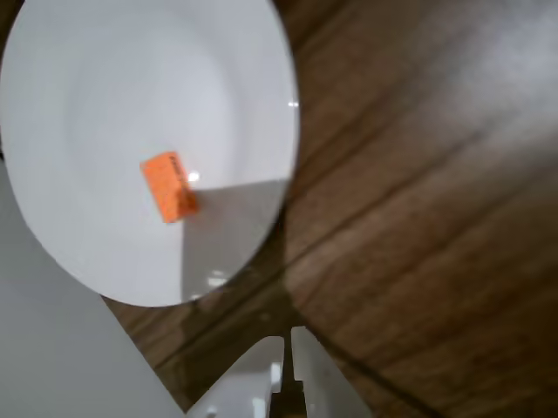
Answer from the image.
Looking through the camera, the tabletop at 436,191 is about 132 mm away.
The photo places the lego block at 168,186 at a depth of 165 mm.
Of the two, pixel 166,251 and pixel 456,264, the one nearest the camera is pixel 456,264.
